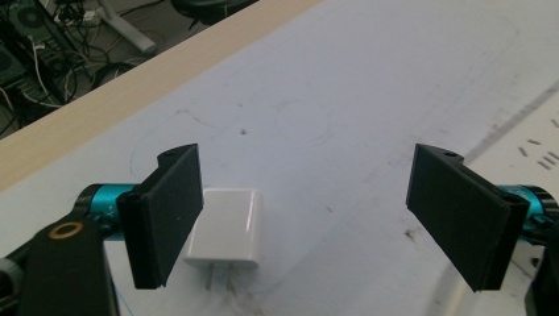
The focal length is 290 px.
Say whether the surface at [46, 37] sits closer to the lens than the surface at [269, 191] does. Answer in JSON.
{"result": false}
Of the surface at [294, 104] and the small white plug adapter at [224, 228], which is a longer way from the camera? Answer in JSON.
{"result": "surface at [294, 104]"}
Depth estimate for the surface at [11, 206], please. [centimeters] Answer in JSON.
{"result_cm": 22.7}
